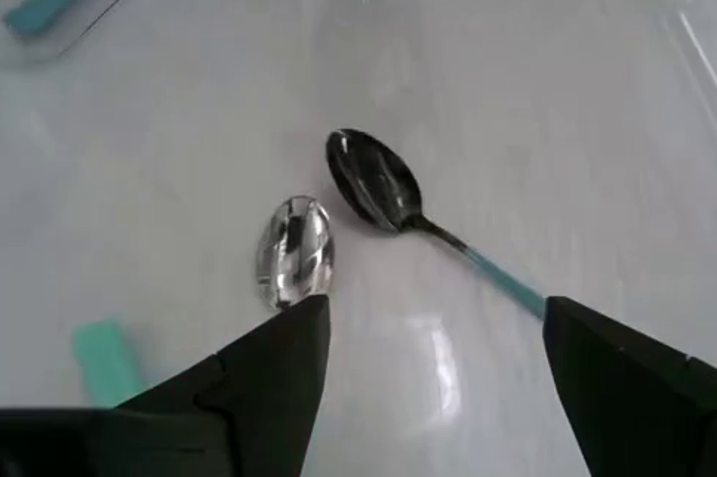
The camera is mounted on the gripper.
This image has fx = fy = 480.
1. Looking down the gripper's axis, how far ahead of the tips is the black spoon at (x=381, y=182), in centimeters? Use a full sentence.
Along the gripper's pointing direction, the black spoon at (x=381, y=182) lies ahead of the fingertips by 14.3 centimeters.
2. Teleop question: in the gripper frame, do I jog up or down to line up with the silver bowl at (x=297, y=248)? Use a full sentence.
In the end effector's frame, pointing straight at the silver bowl at (x=297, y=248) requires the gripper to move down.
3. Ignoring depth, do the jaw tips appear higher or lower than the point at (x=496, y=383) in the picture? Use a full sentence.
In the picture, the jaw tips appear higher than the point at (x=496, y=383).
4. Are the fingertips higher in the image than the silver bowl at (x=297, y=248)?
No.
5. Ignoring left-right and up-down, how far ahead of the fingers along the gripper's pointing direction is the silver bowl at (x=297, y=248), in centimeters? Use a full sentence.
Along the tool axis, the silver bowl at (x=297, y=248) sits beyond the tool tip by 11.6 centimeters.
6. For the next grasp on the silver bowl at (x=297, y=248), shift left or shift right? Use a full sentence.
To reach the silver bowl at (x=297, y=248), the hand has to go left.
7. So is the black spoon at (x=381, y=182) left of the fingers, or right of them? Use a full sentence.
With the gripper as reference, the black spoon at (x=381, y=182) sits to the left.
